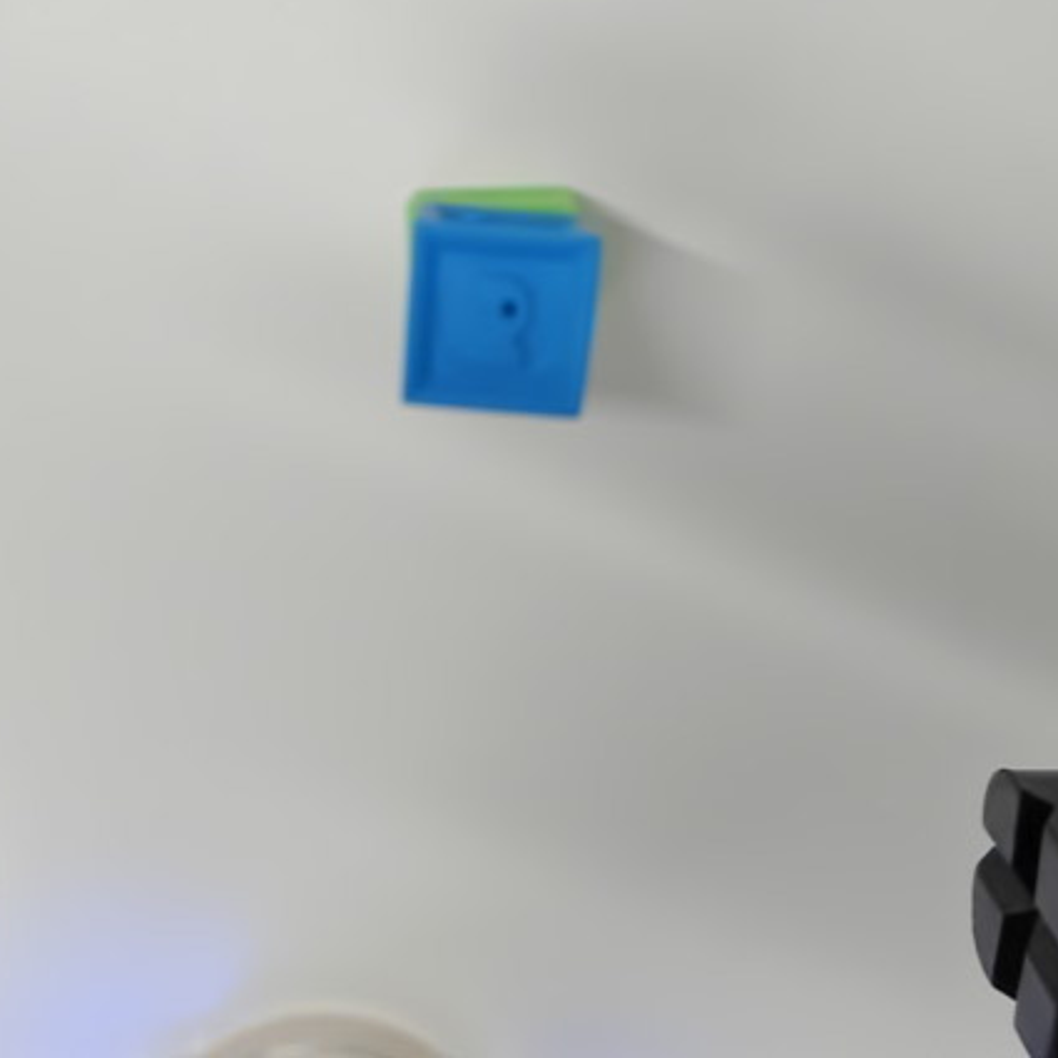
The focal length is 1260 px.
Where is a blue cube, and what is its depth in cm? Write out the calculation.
Position in the image: (501, 280)
Endpoints: (412, 302), (593, 316)
Apparent span = sqrt((593 - 412)^2 + (316 - 302)^2) = 182 px
Real span ≈ 5.2 cm
Depth = focal length * real span / apparent span = 1260 * 5.2 / 182 = 36.0 cm
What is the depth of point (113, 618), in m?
0.497
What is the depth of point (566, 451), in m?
0.478
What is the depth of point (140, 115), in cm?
44.4
